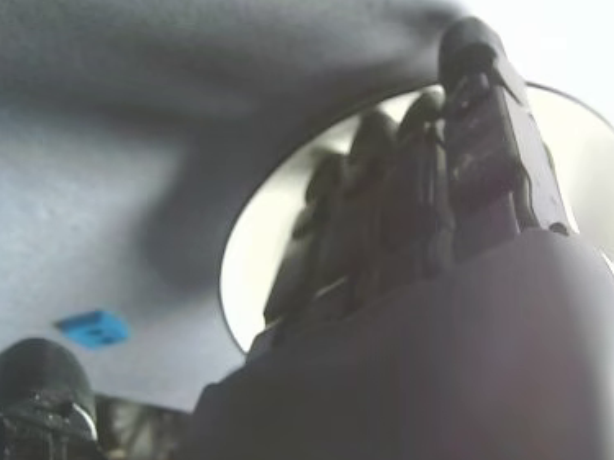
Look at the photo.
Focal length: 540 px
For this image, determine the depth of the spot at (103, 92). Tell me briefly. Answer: Close to 6.0 inches.
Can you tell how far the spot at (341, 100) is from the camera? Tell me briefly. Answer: Looks like 7.2 inches.
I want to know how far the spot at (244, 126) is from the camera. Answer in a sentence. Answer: That's 7.2 inches.
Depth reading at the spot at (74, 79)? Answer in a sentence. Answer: The spot at (74, 79) sits about 5.7 inches away.
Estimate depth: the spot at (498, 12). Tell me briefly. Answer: Somewhere near 6.6 inches.
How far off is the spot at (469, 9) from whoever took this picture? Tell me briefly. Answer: Roughly 6.3 inches.
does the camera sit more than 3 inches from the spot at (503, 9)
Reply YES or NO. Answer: YES
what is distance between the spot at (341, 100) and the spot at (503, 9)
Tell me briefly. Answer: approx 2.2 inches
